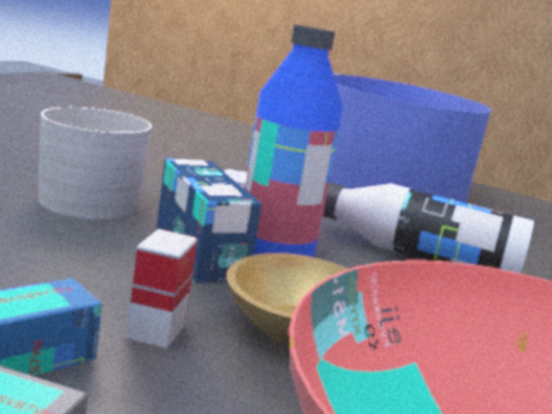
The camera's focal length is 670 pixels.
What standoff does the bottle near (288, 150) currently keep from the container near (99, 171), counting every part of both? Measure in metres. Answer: 0.083 meters.
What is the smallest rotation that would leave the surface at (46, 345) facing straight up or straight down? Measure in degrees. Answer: 90°.
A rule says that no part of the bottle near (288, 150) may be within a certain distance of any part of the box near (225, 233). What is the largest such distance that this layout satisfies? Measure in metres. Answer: 0.015 meters.
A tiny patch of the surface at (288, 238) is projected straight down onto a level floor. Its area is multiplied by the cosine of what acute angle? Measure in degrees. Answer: 90°.
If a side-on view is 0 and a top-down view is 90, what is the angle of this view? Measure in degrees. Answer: 18°.
